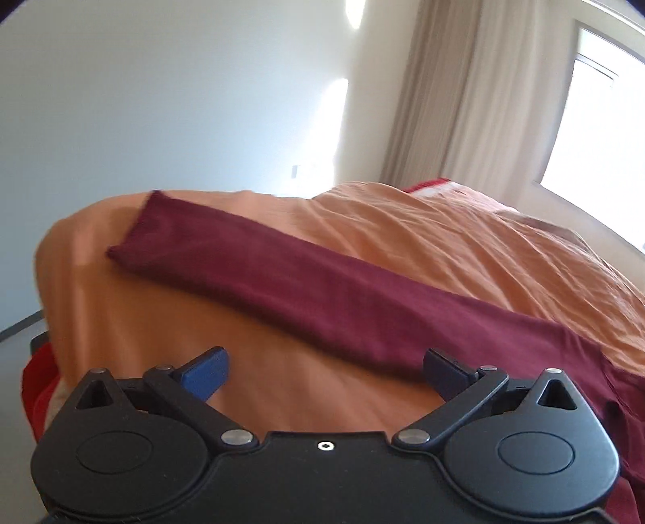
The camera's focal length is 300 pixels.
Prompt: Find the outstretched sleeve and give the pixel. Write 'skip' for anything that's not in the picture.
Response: column 281, row 290

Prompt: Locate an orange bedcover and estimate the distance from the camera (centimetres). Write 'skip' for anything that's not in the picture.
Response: column 463, row 241, 40cm

